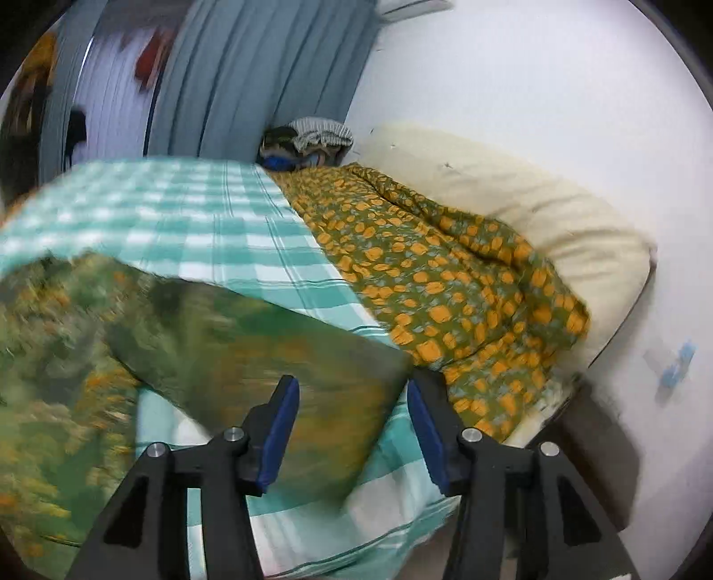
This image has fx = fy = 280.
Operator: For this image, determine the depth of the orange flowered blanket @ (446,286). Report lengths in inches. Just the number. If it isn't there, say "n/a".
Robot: 26.7
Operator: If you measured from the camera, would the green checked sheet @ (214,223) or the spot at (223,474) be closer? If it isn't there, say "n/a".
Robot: spot at (223,474)
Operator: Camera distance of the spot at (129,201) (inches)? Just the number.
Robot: 27.2
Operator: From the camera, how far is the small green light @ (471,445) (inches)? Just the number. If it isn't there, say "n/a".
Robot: n/a
